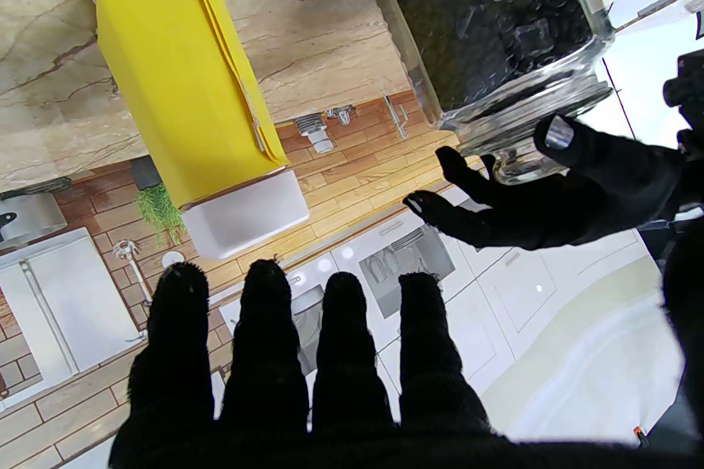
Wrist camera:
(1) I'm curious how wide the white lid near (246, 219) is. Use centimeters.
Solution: 3.1
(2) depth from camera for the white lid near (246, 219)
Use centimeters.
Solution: 19.1
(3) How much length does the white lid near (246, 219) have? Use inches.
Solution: 2.7
